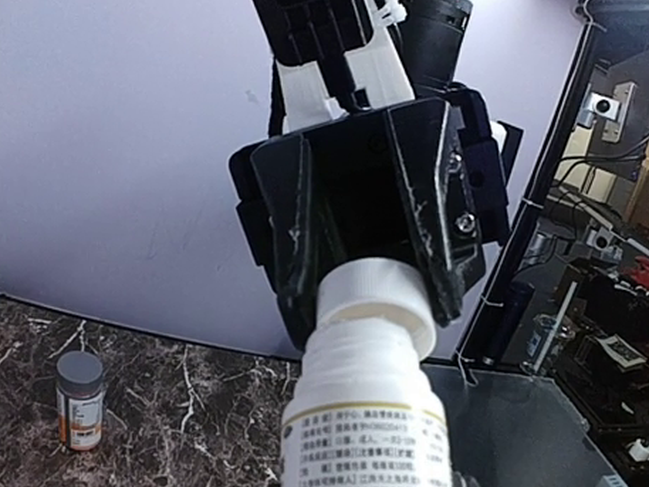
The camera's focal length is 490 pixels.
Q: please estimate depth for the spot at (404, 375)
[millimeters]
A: about 86mm
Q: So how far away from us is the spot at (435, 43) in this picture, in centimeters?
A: about 22.5cm
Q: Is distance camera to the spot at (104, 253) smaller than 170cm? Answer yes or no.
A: yes
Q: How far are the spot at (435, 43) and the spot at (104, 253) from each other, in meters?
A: about 0.692m
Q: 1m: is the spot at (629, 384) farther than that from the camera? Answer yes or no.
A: yes
